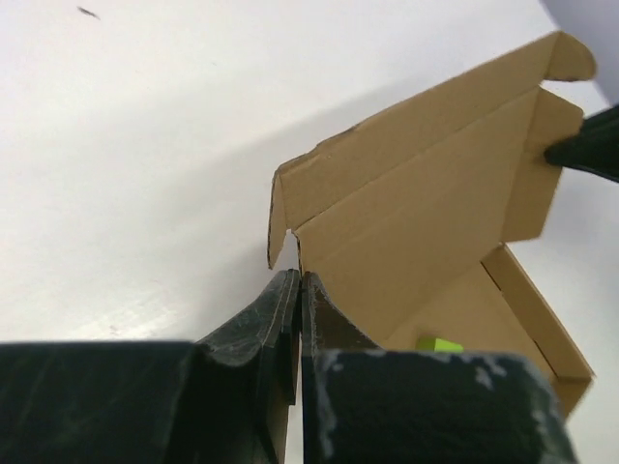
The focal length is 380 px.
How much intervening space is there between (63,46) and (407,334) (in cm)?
32.3

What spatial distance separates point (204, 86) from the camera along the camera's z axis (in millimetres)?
291

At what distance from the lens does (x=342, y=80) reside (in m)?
0.34

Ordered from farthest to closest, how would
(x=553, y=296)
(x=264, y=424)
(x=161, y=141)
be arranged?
(x=553, y=296) > (x=161, y=141) > (x=264, y=424)

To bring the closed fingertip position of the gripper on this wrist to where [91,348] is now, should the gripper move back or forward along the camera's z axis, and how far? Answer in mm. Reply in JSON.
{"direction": "back", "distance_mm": 115}

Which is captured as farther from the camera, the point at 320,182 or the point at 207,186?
the point at 207,186

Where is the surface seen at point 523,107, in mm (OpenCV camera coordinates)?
(125, -76, 223)

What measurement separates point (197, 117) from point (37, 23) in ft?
0.39

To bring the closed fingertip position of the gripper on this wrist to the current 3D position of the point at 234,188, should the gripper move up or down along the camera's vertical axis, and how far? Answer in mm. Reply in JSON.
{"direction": "up", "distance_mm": 50}

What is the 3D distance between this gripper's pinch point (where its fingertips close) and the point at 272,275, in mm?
123

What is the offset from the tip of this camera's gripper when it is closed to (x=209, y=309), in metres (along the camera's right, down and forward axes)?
(-0.064, 0.032, 0.097)

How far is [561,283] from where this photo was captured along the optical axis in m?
0.38

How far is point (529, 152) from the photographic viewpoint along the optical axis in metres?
0.25

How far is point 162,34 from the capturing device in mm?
290

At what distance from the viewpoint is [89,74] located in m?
0.26

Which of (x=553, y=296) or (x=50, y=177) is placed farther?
(x=553, y=296)

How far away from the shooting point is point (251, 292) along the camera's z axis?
26.1 centimetres

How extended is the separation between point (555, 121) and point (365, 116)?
15.8cm

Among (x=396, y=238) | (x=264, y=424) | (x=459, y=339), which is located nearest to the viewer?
(x=264, y=424)

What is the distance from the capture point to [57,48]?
0.26 meters

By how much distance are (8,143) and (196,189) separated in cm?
11.4

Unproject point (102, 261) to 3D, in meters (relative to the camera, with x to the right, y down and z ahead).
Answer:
(-0.130, 0.016, 0.231)

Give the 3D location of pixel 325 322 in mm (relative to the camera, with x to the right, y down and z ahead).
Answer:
(3, 21, 91)

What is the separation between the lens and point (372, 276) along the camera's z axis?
0.21 metres

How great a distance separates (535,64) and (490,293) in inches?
7.67

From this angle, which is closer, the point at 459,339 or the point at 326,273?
the point at 326,273

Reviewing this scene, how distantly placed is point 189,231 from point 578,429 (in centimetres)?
37.5
